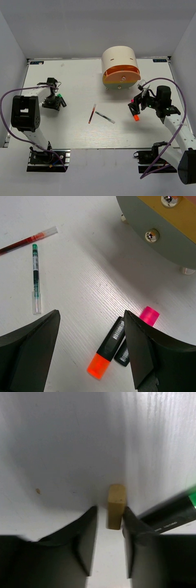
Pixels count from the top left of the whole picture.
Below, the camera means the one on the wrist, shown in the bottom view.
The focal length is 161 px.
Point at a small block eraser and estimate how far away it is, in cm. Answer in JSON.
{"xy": [116, 504], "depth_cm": 12.0}
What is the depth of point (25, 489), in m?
0.13
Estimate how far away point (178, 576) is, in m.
0.03
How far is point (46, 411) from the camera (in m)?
0.10
